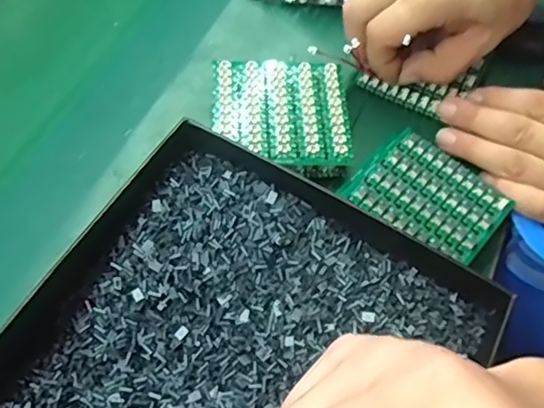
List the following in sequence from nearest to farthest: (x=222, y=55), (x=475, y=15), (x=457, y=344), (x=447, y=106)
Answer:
1. (x=457, y=344)
2. (x=475, y=15)
3. (x=447, y=106)
4. (x=222, y=55)

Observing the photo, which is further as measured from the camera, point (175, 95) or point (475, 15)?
point (175, 95)

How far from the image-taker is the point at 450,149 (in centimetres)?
38.8

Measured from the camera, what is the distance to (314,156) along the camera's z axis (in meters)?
0.361

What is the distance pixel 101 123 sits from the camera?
388 millimetres

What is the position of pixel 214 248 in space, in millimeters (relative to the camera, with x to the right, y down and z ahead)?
(-28, 21, 282)

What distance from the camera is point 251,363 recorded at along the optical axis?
0.892ft

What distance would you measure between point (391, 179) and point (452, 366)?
0.709 feet

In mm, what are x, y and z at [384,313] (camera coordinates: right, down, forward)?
(52, 51, 269)

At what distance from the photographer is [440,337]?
0.881ft

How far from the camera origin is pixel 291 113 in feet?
1.229

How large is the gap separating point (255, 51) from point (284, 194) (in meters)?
0.186

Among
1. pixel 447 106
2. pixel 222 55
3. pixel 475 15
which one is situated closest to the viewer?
pixel 475 15

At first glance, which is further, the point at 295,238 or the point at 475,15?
the point at 475,15

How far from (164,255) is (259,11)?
0.843ft

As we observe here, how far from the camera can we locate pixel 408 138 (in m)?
0.377

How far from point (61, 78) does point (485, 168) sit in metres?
0.302

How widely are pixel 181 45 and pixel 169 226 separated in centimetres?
20.0

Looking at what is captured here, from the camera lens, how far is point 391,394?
0.146 meters

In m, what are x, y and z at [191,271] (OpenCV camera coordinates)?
(-0.039, 0.032, 0.278)

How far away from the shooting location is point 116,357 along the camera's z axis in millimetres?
268

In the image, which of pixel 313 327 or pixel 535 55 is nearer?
pixel 313 327

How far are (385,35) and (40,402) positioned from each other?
28.5cm
